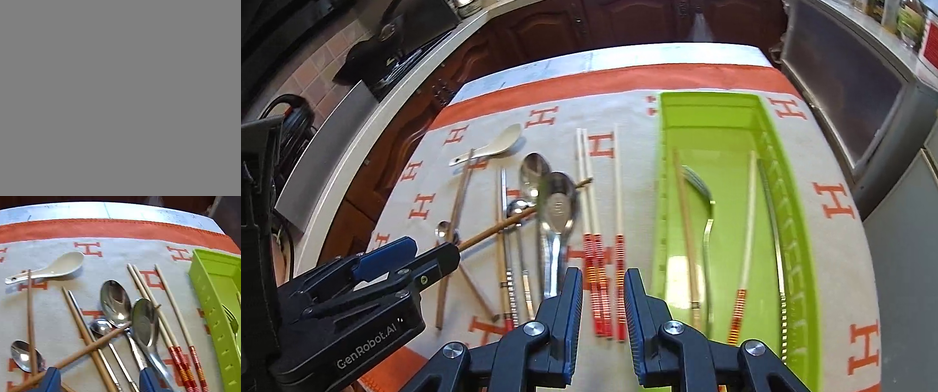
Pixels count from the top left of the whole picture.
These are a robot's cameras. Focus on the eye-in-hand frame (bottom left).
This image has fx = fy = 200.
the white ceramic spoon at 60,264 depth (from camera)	29.7 centimeters
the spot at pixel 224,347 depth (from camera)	22.3 centimeters
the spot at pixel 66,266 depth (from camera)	29.6 centimeters
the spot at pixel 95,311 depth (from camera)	25.9 centimeters
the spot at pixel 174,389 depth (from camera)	20.1 centimeters
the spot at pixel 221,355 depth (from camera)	22.6 centimeters
